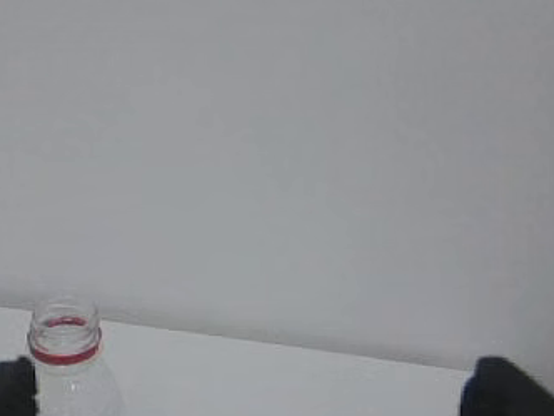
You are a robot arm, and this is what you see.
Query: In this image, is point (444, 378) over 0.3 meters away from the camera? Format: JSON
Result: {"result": true}
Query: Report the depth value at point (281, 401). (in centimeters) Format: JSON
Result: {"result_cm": 64.7}
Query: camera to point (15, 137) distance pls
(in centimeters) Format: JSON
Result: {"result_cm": 65.1}
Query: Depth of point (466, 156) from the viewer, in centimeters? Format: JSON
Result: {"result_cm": 62.6}
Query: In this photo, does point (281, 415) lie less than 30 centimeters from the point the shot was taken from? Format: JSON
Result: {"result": false}
